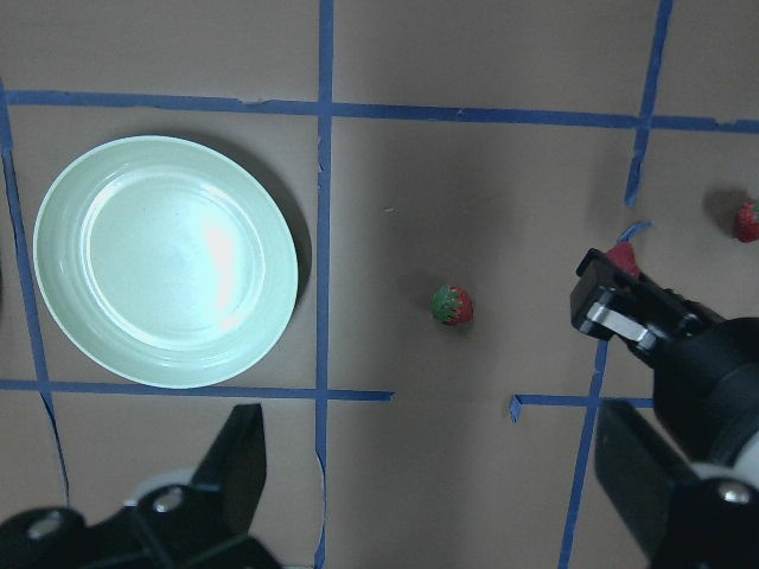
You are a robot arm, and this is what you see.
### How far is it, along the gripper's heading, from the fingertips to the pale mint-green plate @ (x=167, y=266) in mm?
277

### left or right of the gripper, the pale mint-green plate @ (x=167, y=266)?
left

